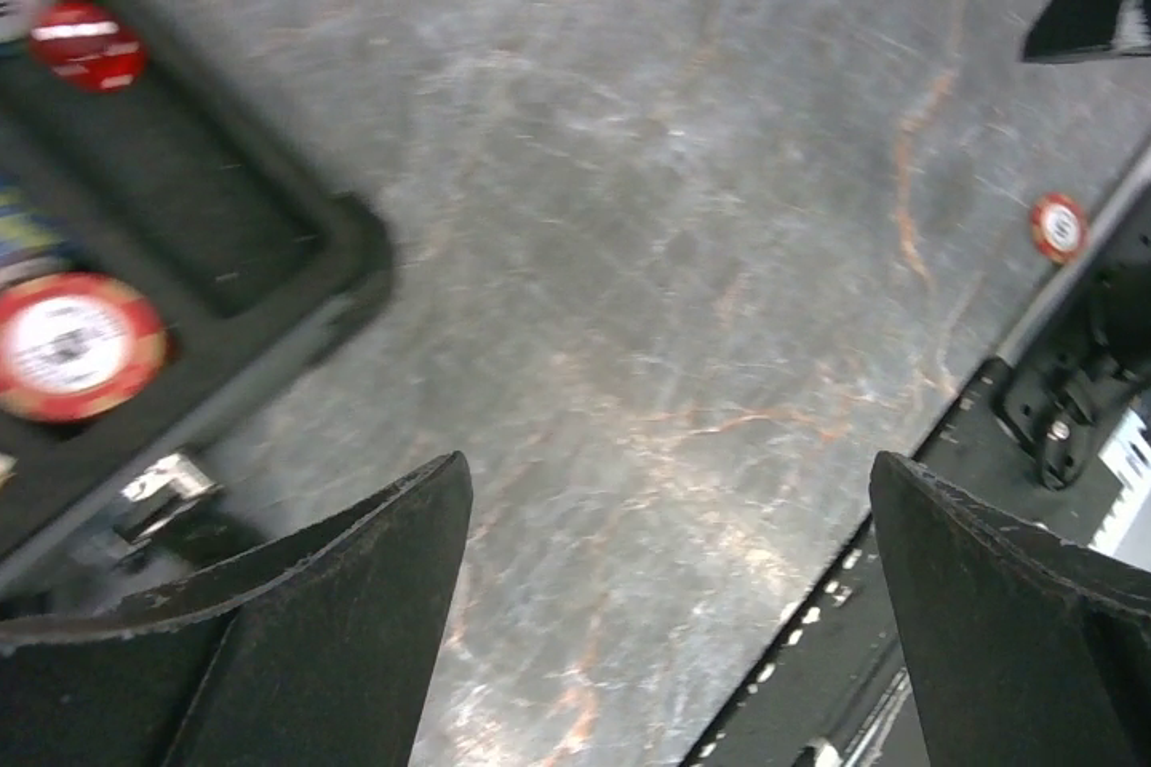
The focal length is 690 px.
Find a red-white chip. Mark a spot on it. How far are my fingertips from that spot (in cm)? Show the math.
Where the fingertips would meet: pixel (670, 472), depth: about 14.9 cm
Red-white chip: pixel (77, 328), depth: about 18.9 cm
Ahead = object depth - fingertip depth = 18.9 - 14.9 = 4.0 cm
Right of the fingertips: about -16.4 cm
Down from the fingertips: about -3.4 cm
Straight-line distance = sqrt(ahead^2 + right^2 + down^2) = sqrt(4.0^2 + (-16.4)^2 + (-3.4)^2) = 17.2 cm
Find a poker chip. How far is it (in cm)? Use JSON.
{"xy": [82, 43], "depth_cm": 20.3}
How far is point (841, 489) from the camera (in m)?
0.332
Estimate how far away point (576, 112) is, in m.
0.302
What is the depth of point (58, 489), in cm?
18.4
